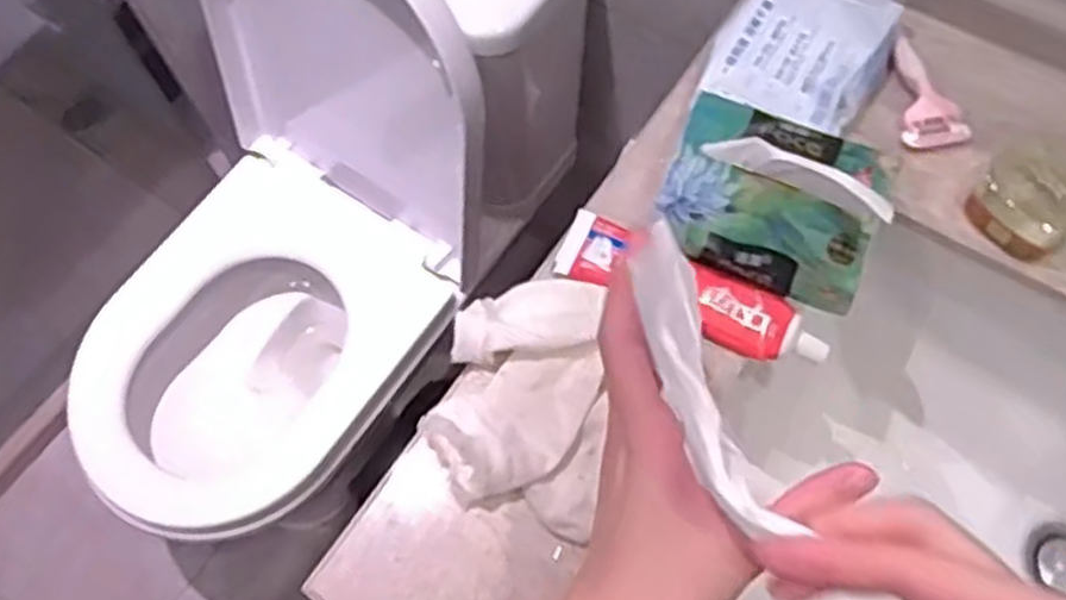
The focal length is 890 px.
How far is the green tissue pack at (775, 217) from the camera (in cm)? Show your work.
Opposite edges: (672, 161), (873, 240)
True size ≈ 13.3 cm
Apparent size = sqrt((873 - 672)^2 + (240 - 161)^2) = 216 px
Distance from the camera = focal length * true size / apparent size = 890 * 13.3 / 216 = 54.8 cm
